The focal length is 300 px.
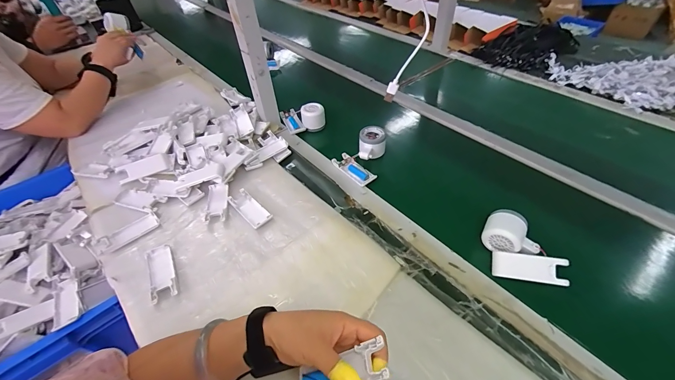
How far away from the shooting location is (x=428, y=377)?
0.380 meters

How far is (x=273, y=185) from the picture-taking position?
62.9cm

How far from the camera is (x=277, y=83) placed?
99.6 centimetres

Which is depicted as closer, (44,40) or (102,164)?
(102,164)

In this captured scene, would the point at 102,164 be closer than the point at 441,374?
No

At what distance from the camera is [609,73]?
2.618 feet

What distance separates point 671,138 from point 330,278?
0.814 m

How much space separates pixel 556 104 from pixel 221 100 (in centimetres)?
95.8

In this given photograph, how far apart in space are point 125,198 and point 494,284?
68.6 centimetres

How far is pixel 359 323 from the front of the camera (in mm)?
321

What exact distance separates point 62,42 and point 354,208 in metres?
1.359

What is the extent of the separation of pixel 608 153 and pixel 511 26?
0.643 m

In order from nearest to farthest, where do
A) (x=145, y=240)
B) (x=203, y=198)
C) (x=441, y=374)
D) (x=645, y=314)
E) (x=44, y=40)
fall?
(x=441, y=374) < (x=645, y=314) < (x=145, y=240) < (x=203, y=198) < (x=44, y=40)

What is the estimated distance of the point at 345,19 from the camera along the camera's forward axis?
1454 millimetres

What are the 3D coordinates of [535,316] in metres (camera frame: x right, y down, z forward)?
(0.277, 0.177, 0.425)

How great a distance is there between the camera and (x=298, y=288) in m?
0.465

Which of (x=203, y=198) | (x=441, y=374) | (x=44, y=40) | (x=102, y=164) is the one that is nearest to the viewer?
(x=441, y=374)

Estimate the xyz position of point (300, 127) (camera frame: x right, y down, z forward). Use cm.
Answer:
(-9.2, -15.5, 75.8)

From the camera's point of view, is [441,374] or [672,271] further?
[672,271]

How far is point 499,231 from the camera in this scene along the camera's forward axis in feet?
1.574

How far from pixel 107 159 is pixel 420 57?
1020 mm

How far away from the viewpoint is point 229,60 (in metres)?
1.788

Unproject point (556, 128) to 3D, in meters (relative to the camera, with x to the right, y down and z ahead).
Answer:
(0.540, -0.152, 0.748)
